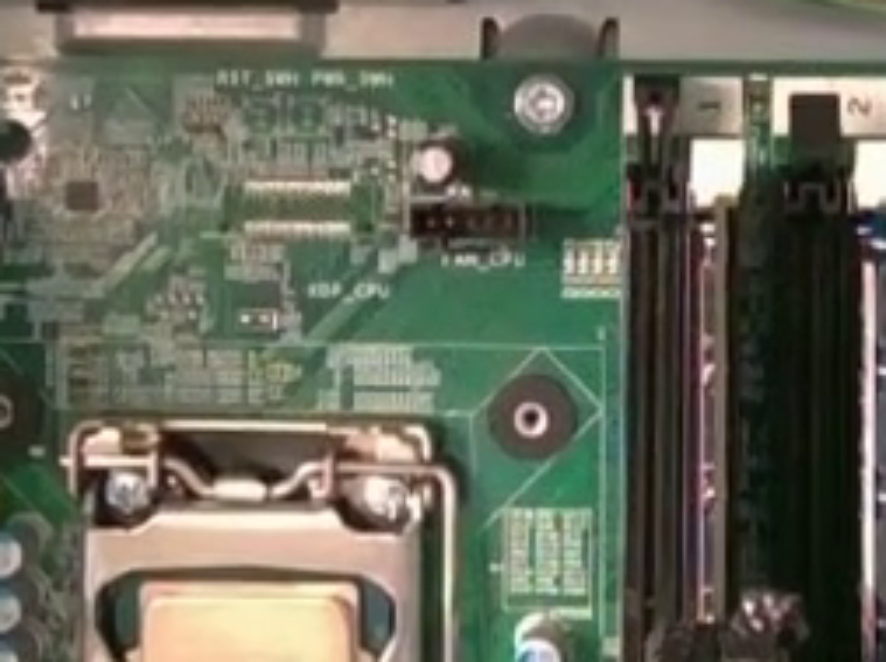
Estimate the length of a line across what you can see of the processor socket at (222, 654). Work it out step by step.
Actual size ≈ 5.0 cm
Opposite edges: (82, 660), (457, 646)
Apparent size = √((457 - 82)² + (660 - 646)²) = 375 px
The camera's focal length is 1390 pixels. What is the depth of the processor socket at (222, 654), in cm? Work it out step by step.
Distance from the camera = focal length × actual size / apparent size = 1390 × 5.0 / 375 = 18.5 cm
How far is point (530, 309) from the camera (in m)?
0.19
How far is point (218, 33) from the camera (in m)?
0.20
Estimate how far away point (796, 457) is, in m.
0.18
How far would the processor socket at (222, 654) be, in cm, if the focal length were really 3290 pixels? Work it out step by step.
Distance from the camera = focal length × actual size / apparent size = 3290 × 5.0 / 375 = 43.9 cm
